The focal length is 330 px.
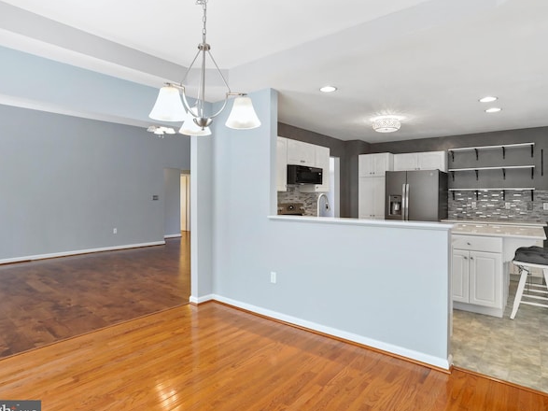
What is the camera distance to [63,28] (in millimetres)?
2488

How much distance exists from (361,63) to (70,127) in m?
6.19

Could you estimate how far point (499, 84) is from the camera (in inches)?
132

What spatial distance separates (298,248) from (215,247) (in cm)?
115

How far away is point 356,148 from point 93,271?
5.30 m

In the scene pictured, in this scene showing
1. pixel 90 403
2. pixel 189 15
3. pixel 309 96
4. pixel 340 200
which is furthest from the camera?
pixel 340 200

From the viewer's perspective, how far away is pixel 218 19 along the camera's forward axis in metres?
2.39

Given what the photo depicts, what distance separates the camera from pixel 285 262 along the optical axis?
132 inches

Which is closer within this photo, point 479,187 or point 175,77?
point 175,77

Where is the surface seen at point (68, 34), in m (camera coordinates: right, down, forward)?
(-1.59, -1.33, 2.51)

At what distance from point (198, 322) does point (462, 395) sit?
7.35 feet

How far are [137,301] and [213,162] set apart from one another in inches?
73.2

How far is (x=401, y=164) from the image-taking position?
21.4 ft

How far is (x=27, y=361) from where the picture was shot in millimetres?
2472

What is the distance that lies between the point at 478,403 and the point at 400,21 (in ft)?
8.23

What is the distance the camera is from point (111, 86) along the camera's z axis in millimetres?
3054

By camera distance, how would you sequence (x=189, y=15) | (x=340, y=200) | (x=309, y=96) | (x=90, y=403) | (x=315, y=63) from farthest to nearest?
(x=340, y=200) → (x=309, y=96) → (x=315, y=63) → (x=189, y=15) → (x=90, y=403)

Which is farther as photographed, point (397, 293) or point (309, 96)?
point (309, 96)

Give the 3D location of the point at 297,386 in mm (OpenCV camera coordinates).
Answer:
(152, 1189, 2214)

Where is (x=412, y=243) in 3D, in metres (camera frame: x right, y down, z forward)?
(1.08, 0.29, 2.62)

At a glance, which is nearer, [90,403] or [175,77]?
[90,403]

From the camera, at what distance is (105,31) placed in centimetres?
260

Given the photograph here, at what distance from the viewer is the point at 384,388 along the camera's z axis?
7.26 feet
